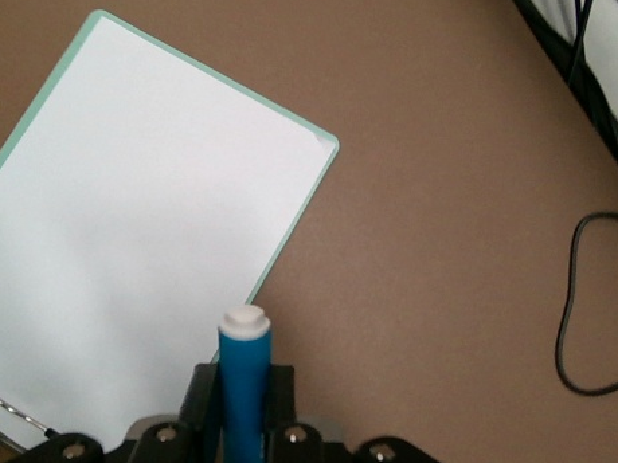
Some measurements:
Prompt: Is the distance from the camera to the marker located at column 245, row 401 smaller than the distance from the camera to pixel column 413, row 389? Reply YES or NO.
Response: YES

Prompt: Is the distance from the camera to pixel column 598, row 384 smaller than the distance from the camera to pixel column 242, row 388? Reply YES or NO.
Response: NO

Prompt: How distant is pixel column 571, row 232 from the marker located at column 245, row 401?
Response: About 0.324 m apart.

